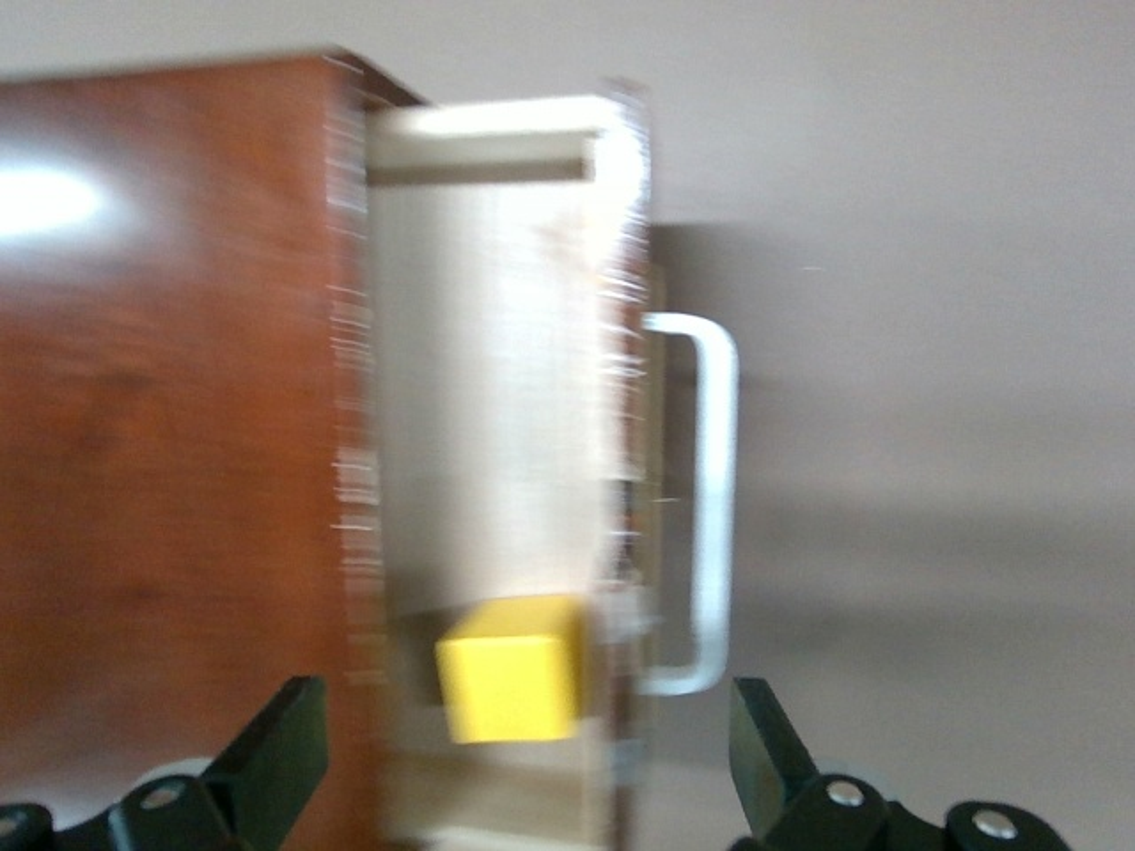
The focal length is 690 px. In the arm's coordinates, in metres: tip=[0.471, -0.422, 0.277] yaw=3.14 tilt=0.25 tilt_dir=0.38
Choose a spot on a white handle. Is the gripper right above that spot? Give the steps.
White handle: pixel (715, 442)
Where the gripper would land: (610, 542)
Gap right in the image ≈ 0.035 m
Gap up in the image ≈ 0.006 m
Image right, in the arm's axes = (cos(yaw), sin(yaw)) = (cos(3.14), sin(3.14)) = (-1.000, 0.002)
Image up, in the arm's axes = (-sin(yaw), cos(yaw)) = (-0.002, -1.000)
Move = gap right × image right + gap up × image up = 0.035 × (-1.000, 0.002) + 0.006 × (-0.002, -1.000) = (-0.035, -0.006) m
Goal = tip + move = (0.471, -0.422) + (-0.035, -0.006) = (0.436, -0.428) m
Distance to move = √((-0.035)² + (-0.006)²) = 0.036 m
Lined up (within 0.02 m)? 0.036 ≥ 0.02, so no
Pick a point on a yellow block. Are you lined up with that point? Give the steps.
Yellow block: pixel (509, 663)
Where the gripper would land: (610, 542)
Gap right in the image ≈ -0.046 m
Gap up in the image ≈ -0.060 m
Image right, in the arm's axes = (cos(yaw), sin(yaw)) = (cos(3.14), sin(3.14)) = (-1.000, 0.002)
Image up, in the arm's axes = (-sin(yaw), cos(yaw)) = (-0.002, -1.000)
Move = gap right × image right + gap up × image up = -0.046 × (-1.000, 0.002) + (-0.060) × (-0.002, -1.000) = (0.046, 0.060) m
Goal = tip + move = (0.471, -0.422) + (0.046, 0.060) = (0.517, -0.362) m
Distance to move = √(0.046² + 0.060²) = 0.076 m
Lined up (within 0.02 m)? 0.076 ≥ 0.02, so no
